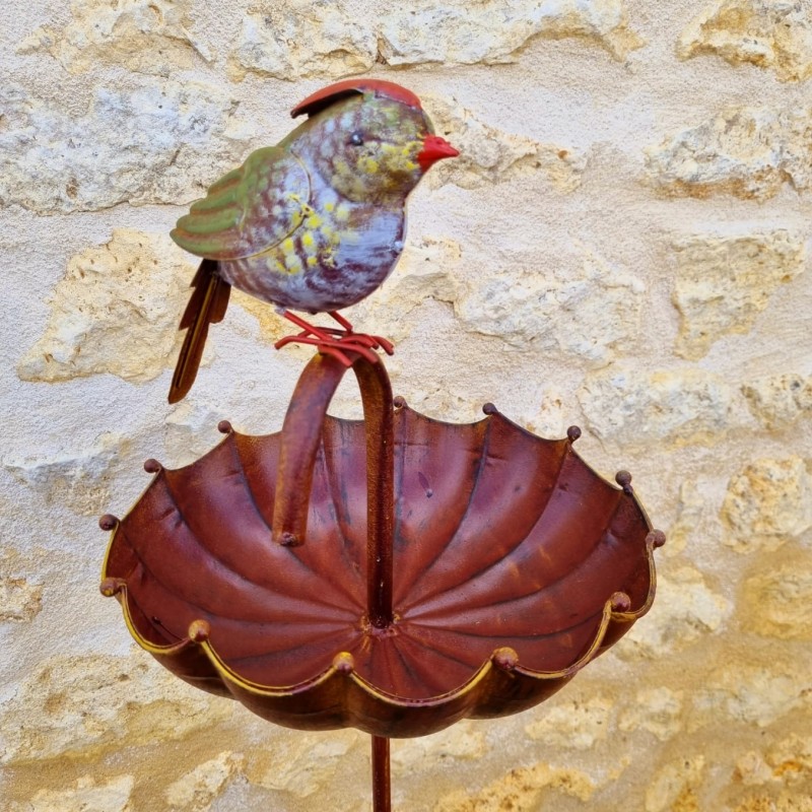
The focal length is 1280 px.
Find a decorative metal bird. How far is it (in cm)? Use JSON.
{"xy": [310, 216], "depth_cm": 58.2}
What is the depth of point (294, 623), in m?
0.72
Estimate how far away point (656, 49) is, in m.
0.86
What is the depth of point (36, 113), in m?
0.78
